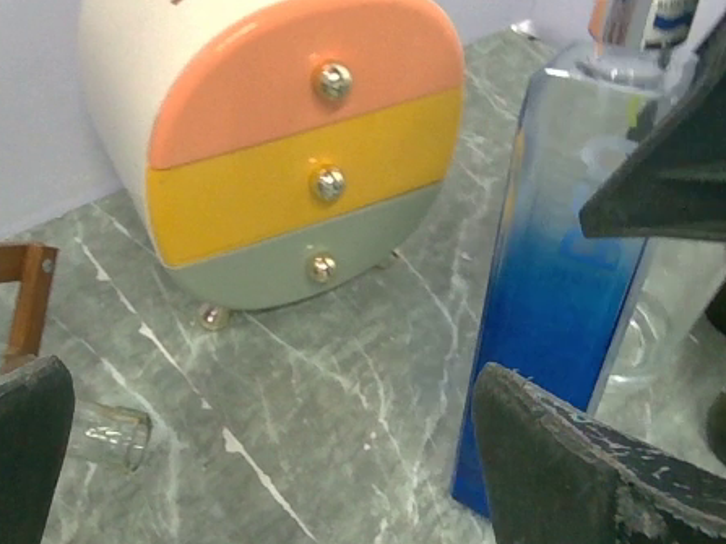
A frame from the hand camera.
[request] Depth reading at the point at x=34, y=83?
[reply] About 53.5 cm
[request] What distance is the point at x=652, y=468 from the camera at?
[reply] About 9.4 cm
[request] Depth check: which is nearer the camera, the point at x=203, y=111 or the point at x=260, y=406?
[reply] The point at x=203, y=111
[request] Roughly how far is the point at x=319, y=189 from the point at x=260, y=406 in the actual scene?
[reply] About 16.0 cm
